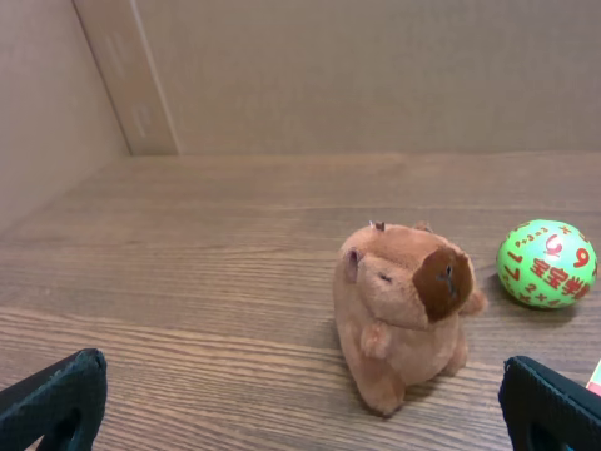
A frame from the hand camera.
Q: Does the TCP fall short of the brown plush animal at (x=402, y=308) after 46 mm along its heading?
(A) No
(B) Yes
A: B
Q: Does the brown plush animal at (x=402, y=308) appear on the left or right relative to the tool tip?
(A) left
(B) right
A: B
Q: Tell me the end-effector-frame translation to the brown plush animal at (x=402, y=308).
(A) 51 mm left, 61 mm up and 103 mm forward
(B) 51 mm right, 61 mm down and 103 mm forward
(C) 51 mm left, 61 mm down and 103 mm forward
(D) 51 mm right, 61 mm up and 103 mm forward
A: B
